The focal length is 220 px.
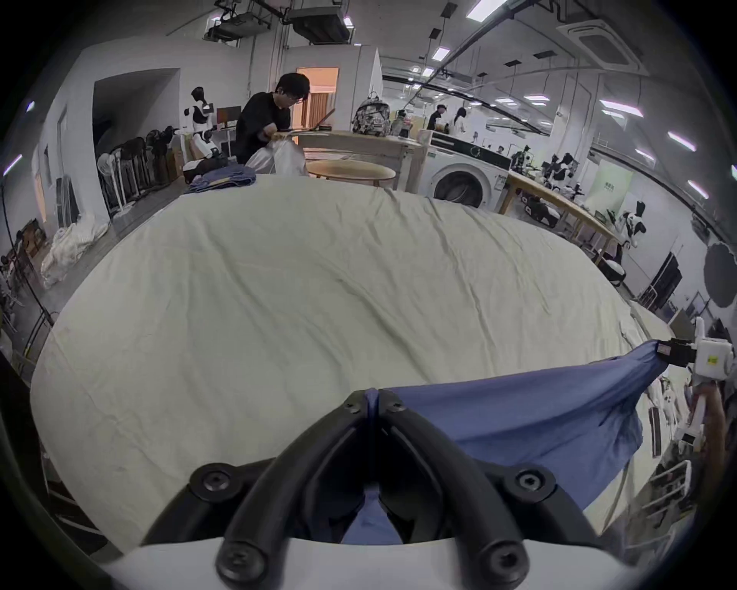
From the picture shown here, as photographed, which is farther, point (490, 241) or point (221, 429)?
point (490, 241)

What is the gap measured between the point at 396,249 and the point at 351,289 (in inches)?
6.93

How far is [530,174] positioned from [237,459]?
7642mm

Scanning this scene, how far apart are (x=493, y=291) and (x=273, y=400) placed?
45.4 cm

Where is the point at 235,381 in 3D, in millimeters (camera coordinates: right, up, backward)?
(-162, -105, -222)

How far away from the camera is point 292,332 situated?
28.6 cm

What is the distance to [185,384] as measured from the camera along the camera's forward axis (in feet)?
0.649

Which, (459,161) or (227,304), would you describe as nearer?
(227,304)

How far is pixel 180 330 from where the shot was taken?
0.245 m

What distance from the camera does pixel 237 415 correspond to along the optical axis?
19.6 cm

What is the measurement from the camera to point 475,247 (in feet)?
1.821

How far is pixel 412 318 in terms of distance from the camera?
34.3 cm

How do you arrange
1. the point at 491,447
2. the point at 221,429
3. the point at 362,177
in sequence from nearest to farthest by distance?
1. the point at 491,447
2. the point at 221,429
3. the point at 362,177

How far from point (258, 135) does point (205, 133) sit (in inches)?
94.34

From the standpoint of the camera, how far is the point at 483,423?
0.140 metres

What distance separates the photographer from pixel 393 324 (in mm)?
329

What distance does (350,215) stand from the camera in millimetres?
568

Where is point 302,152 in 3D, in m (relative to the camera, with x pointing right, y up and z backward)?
(-0.462, 0.995, -1.265)

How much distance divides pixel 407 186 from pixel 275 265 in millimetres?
1388

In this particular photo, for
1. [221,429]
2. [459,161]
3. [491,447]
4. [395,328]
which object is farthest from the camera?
[459,161]

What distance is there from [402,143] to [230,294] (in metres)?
1.400

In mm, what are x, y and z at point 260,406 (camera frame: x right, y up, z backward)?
(-124, -127, -210)
